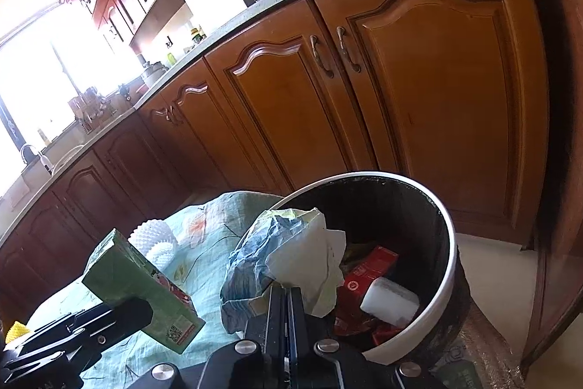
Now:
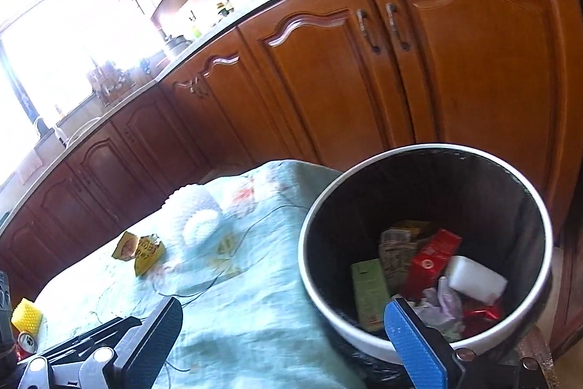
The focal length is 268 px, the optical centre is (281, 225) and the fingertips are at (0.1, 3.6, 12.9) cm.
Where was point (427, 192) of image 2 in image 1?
[357, 217]
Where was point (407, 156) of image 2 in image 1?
[332, 185]
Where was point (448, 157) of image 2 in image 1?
[370, 183]
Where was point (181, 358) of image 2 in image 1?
[141, 368]
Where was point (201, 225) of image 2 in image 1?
[159, 256]
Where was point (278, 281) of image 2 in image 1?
[212, 303]
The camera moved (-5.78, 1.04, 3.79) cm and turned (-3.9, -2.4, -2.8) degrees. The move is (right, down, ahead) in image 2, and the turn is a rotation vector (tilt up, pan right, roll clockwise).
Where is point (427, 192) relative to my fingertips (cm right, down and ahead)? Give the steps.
In image 1: (357, 217)
Lens distortion: too large to triangulate
Depth by eye ≈ 25.8 cm
Right of the camera ≈ 15.8 cm
Down from the camera ≈ -3.5 cm
From the fingertips = (right, down, depth) - fingertips = (15.8, -3.5, 25.8) - (0.1, 3.6, 12.9) = (15.7, -7.1, 12.9) cm
Between the fingers? no
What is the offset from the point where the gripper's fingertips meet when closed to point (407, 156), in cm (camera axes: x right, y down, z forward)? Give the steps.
In image 1: (332, 185)
Lens distortion: too large to triangulate
Depth by eye ≈ 24.2 cm
Right of the camera ≈ 12.6 cm
Down from the camera ≈ -6.9 cm
From the fingertips = (right, down, depth) - fingertips = (12.6, -6.9, 24.2) - (0.1, 3.6, 12.9) = (12.5, -10.5, 11.3) cm
Between the fingers? no
